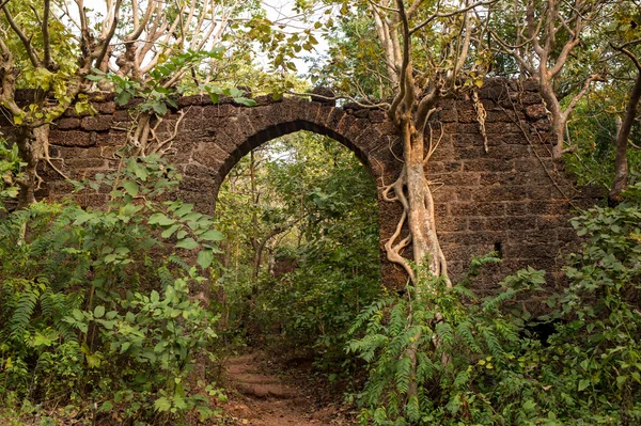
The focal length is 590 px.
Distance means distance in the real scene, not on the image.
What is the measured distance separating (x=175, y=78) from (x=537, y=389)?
4897mm

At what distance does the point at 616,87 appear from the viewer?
9.98m

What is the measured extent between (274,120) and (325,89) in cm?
60

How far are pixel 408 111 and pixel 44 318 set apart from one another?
3553 millimetres

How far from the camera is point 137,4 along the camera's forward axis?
7.65 meters

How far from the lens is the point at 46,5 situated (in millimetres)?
4828

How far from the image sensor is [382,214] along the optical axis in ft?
18.3

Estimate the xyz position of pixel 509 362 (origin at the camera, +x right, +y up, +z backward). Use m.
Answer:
(1.37, -1.09, -4.30)

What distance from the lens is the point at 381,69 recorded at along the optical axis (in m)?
9.98

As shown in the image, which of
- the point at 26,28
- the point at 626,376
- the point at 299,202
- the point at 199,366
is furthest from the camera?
the point at 299,202

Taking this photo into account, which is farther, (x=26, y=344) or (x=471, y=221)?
(x=471, y=221)

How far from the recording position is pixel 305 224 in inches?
365

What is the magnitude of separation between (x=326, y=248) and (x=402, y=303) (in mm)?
3041

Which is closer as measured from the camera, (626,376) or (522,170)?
(626,376)

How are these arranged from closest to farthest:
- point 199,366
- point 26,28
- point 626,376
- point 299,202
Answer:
point 626,376, point 199,366, point 26,28, point 299,202

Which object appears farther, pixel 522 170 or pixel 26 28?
pixel 26 28

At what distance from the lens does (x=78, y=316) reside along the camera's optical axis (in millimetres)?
3840

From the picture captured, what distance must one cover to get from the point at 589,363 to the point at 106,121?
4.86 m

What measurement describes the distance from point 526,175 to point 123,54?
4.62 meters

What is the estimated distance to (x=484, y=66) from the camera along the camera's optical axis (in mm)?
5855

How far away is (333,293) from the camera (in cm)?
695

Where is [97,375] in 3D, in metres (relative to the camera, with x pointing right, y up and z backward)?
(-1.72, -1.25, -4.56)

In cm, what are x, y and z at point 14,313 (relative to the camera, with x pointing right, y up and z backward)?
(-215, -71, -415)
